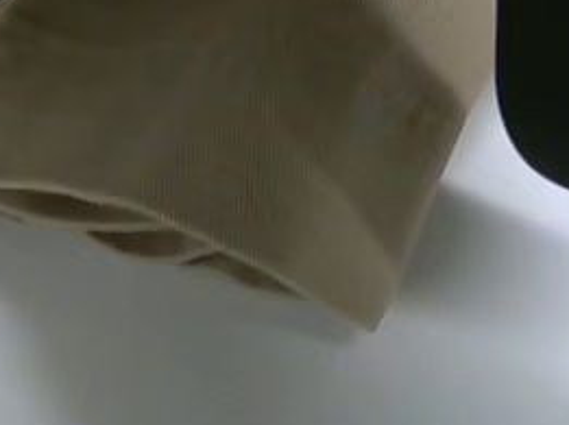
For this image, determine the depth of the spot at pixel (x=14, y=402).
a) 30cm
b) 99cm
c) 16cm
d) 54cm

c

Determine whether the spot at pixel (x=51, y=277) is located at a distance greater than 40cm from the camera.
a) Yes
b) No

b

Length of the straight line joining the spot at pixel (x=14, y=402) and the spot at pixel (x=83, y=253)?
a) 3cm
b) 5cm
c) 8cm
d) 12cm

a

Find the real distance, not the image one, between the spot at pixel (x=49, y=260) and the spot at pixel (x=232, y=310).
a) 4cm
b) 19cm
c) 9cm
d) 2cm

a

What is the true 3D distance from the spot at pixel (x=136, y=317) to the spot at pixel (x=22, y=249)?
a) 6cm
b) 3cm
c) 1cm
d) 2cm

b

Report the depth value at the spot at pixel (x=232, y=310).
a) 16cm
b) 32cm

a

How far away does the spot at pixel (x=22, y=249) sit from the point where this was shot?
a) 18cm
b) 78cm
c) 165cm
d) 37cm

a

Say the depth of the spot at pixel (x=49, y=260).
a) 46cm
b) 29cm
c) 11cm
d) 18cm

d

